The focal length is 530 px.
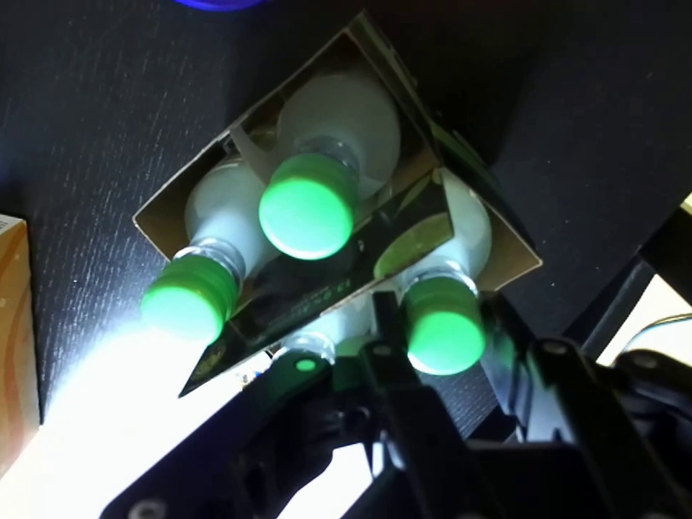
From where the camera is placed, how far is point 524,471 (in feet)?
0.293

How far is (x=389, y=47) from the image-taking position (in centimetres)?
24.9

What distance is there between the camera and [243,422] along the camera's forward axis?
99 mm

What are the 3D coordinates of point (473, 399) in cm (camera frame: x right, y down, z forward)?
(9.1, 10.0, 37.7)

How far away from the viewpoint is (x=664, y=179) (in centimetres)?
28.6

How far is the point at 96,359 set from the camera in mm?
390

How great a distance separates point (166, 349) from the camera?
14.92 inches

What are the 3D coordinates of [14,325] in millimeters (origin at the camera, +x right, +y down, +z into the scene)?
(-218, 43, 347)

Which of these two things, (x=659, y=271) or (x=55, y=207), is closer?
(x=659, y=271)

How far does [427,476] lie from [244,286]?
11.9 cm

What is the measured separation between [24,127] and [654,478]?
0.346 meters

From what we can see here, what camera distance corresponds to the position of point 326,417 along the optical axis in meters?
0.118

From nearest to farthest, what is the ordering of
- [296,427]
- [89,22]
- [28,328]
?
[296,427] → [89,22] → [28,328]

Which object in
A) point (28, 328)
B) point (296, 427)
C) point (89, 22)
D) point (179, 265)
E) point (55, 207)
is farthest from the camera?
point (28, 328)

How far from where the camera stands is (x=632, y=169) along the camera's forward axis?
0.285m

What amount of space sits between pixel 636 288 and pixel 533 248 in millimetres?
182

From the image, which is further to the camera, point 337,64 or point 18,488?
point 18,488

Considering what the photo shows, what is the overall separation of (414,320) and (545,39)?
0.187m

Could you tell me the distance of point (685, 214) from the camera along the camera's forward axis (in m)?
0.302

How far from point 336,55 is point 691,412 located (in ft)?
0.478

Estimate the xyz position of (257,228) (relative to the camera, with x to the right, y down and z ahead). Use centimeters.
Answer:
(-3.2, -1.1, 19.0)

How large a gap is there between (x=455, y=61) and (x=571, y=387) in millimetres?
207

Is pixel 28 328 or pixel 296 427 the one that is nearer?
pixel 296 427
